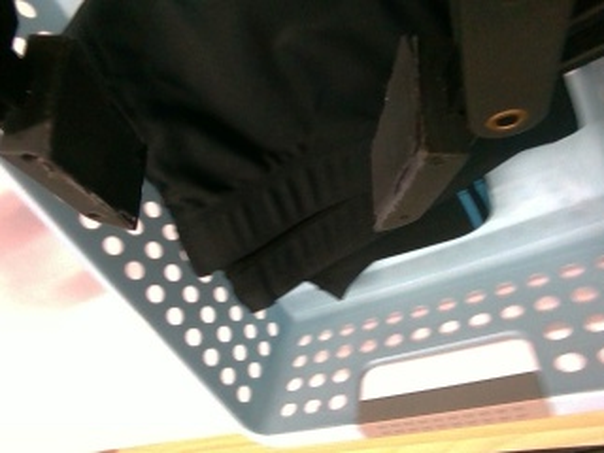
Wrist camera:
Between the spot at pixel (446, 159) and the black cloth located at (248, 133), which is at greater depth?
The black cloth located at (248, 133).
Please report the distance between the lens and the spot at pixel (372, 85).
17.9 cm.
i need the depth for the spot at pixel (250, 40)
17.7 cm.
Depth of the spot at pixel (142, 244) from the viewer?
19.6 cm.
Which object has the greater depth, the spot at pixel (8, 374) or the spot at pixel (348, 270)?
The spot at pixel (8, 374).
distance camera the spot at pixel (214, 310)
22.1 cm.
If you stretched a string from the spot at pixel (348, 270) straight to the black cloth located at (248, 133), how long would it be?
9.5 cm.
